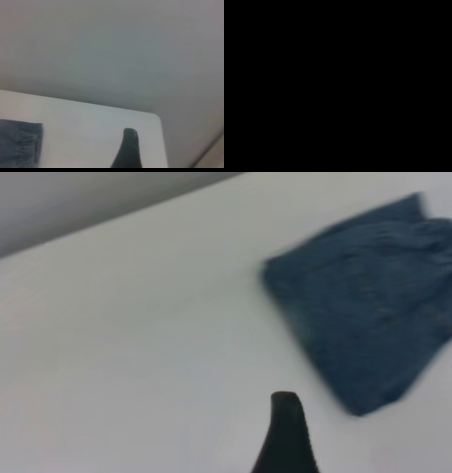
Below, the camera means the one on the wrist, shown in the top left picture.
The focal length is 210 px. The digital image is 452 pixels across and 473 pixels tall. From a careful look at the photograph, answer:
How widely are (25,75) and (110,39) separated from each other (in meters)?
0.380

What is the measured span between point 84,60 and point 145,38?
0.235m

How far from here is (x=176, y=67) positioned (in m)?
0.764

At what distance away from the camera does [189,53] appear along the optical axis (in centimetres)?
71.9

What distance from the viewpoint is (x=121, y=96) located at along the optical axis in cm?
88.8

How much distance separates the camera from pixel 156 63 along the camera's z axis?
75.8 cm

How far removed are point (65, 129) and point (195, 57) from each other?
0.512 m

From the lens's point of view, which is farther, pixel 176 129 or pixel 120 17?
pixel 176 129

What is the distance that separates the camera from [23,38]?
0.728 metres

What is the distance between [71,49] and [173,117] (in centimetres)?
53.4

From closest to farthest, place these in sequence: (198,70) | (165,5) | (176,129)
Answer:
(165,5)
(198,70)
(176,129)

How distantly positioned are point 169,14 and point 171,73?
233 millimetres

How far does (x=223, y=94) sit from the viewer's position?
2.738 feet

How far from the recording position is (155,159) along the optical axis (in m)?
0.718

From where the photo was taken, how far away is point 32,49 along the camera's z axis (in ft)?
2.481

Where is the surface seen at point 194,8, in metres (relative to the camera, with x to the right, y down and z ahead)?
(0.240, -0.222, 0.611)

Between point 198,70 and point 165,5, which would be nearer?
point 165,5

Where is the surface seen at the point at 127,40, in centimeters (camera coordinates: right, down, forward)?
(5.5, -14.8, 70.4)

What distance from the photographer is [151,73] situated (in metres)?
0.789

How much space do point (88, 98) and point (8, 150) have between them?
36.4cm

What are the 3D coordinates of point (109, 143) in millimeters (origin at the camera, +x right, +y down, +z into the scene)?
(-1, 198, 735)

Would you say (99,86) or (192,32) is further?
(99,86)

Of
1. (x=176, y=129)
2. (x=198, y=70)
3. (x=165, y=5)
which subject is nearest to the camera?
(x=165, y=5)
